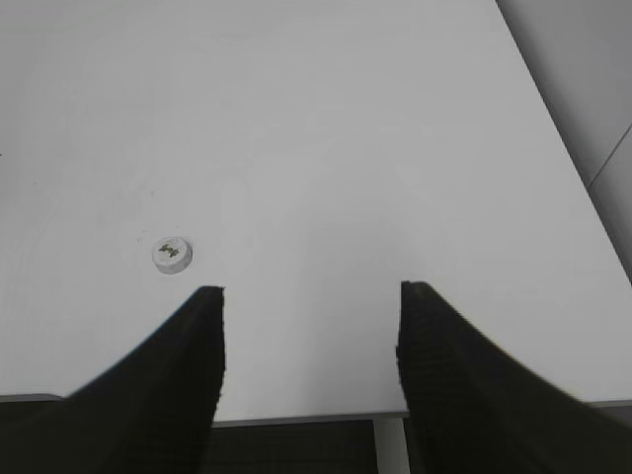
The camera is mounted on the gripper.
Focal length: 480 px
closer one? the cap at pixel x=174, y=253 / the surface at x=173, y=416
That's the surface at x=173, y=416.

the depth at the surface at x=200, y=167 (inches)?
Roughly 18.2 in from the viewpoint.

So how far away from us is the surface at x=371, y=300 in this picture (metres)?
About 0.382 m from the camera.

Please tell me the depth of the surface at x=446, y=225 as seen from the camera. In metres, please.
It's about 0.424 m away.

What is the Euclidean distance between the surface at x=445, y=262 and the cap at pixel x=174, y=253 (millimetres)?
It's about 222 mm.

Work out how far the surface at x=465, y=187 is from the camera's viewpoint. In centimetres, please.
Roughly 44.9 cm.

